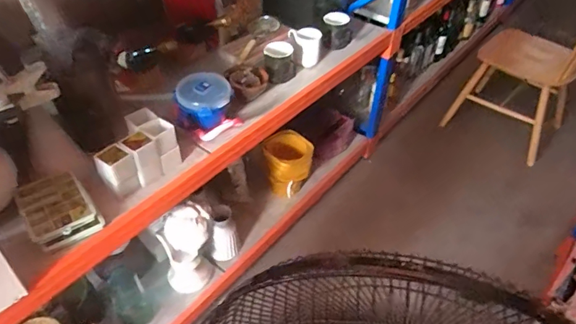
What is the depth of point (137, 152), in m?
0.98
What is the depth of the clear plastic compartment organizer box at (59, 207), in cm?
94.8
